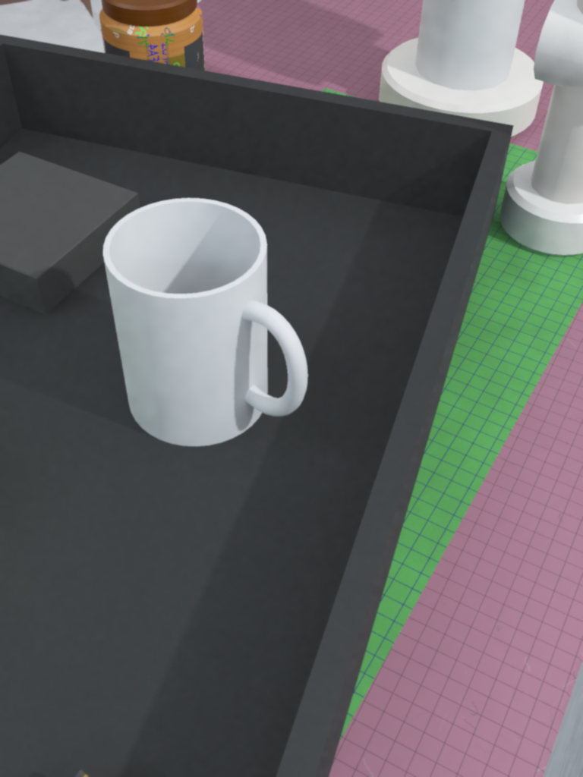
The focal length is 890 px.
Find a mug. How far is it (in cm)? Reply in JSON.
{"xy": [200, 335], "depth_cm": 43.8}
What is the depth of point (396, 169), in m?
0.643
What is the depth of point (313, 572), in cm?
44.4
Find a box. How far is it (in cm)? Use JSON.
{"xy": [53, 228], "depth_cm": 58.5}
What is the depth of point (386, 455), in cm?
40.3
